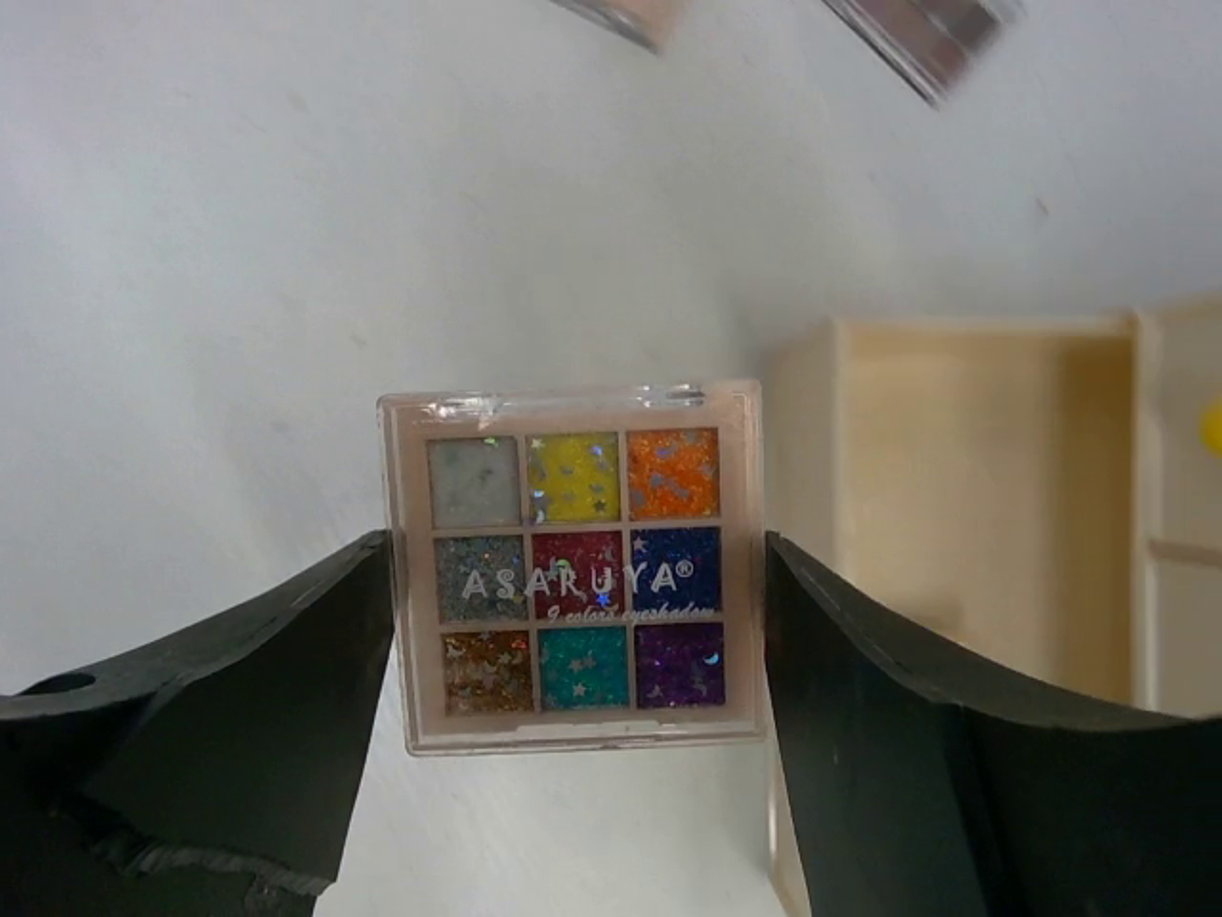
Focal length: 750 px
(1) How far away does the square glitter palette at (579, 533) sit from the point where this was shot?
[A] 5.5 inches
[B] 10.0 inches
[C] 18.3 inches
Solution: A
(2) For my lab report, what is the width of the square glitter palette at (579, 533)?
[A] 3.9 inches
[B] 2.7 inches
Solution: B
